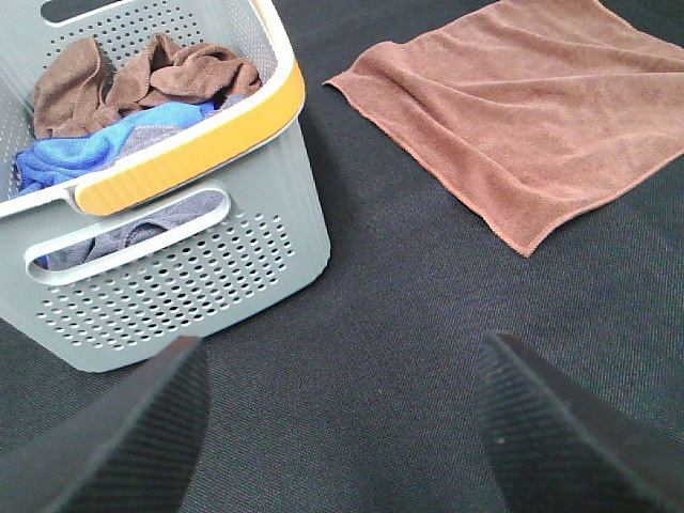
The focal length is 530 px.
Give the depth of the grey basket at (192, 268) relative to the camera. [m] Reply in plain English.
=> The estimated depth of the grey basket at (192, 268) from the camera is 0.361 meters.
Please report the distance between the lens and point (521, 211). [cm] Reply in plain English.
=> Along the camera's viewing axis, point (521, 211) is 44.6 centimeters out.
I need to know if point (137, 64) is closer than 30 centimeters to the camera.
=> no
